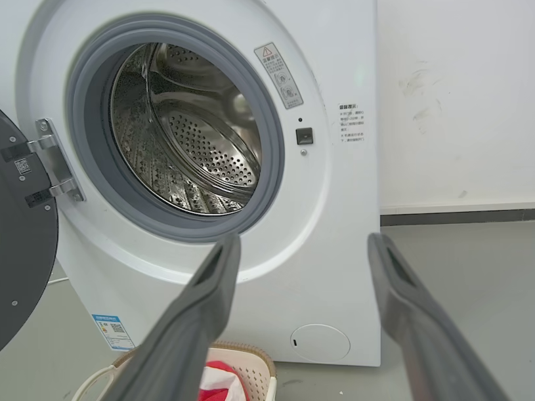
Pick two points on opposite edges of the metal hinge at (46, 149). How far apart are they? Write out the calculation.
Real size: about 11.5 cm
Endpoints: (35, 125), (66, 193)
Size in pixels = sqrt((66 - 35)^2 + (193 - 125)^2) = 75 px
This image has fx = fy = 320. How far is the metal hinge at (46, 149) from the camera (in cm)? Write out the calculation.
Depth = focal length * real size / size in pixels = 320 * 11.5 / 75 = 49.1 cm
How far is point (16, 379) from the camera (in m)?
0.76
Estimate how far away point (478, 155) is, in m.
0.99
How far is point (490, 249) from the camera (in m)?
0.97
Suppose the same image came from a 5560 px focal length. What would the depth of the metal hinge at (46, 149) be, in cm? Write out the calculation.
Depth = focal length * real size / size in pixels = 5560 * 11.5 / 75 = 852.5 cm
